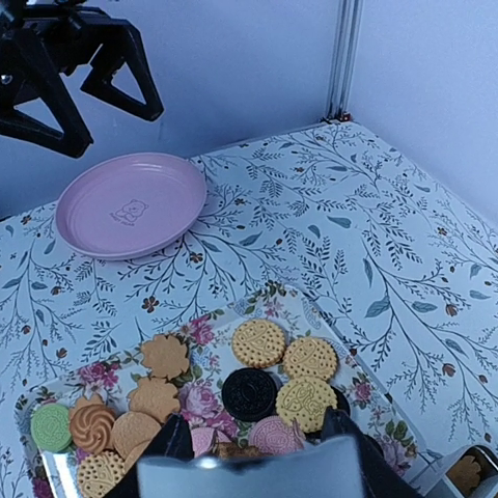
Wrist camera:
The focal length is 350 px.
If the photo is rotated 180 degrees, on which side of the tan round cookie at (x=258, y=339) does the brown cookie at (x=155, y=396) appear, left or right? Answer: Right.
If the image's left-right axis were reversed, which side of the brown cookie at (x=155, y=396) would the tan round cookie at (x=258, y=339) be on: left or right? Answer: Left.
